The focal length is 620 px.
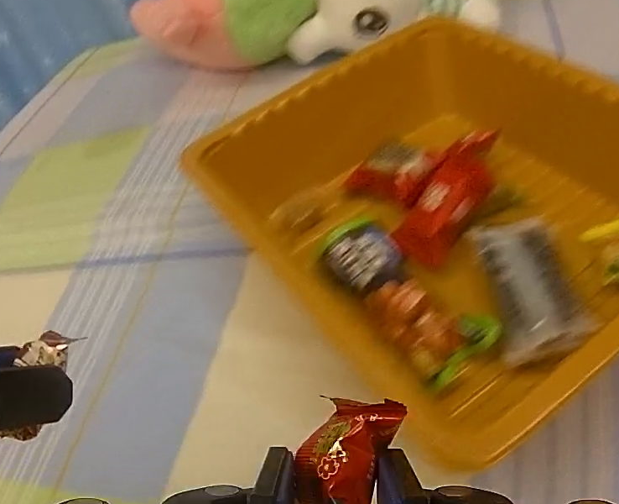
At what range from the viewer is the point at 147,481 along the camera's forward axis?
298 millimetres

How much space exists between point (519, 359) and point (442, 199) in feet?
0.332

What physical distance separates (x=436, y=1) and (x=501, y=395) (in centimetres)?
37.6

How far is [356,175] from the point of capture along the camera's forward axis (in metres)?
0.387

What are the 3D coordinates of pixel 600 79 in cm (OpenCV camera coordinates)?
(16.0, -9.9, 31.5)

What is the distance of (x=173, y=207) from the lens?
462 mm

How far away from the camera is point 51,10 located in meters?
0.856

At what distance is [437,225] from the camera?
329 millimetres

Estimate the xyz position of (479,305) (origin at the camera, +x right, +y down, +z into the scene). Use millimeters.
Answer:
(87, 27, 313)

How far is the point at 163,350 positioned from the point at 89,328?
6.9 centimetres

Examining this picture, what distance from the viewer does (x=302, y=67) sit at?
22.42 inches

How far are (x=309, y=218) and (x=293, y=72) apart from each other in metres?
0.229

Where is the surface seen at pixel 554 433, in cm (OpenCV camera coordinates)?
(10.8, 7.8, 25.3)

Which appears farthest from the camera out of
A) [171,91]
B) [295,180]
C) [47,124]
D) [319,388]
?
[47,124]

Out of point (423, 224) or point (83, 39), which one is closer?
point (423, 224)

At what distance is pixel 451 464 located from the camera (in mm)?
196

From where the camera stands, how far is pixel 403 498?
0.102 metres

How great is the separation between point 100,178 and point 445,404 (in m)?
0.383

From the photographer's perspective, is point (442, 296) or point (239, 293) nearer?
point (442, 296)

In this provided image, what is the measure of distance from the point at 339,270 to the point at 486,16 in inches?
12.03

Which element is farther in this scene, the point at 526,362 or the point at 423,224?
the point at 423,224

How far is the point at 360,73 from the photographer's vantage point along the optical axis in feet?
1.337

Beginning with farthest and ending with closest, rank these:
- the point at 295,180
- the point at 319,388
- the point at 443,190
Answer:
1. the point at 295,180
2. the point at 443,190
3. the point at 319,388
